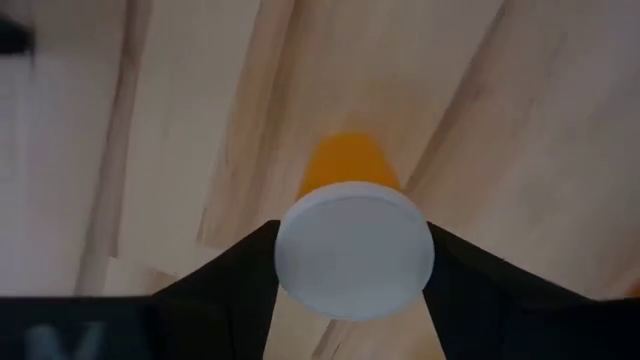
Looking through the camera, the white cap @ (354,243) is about 8.5 cm away.
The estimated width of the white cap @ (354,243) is 4.1 cm.
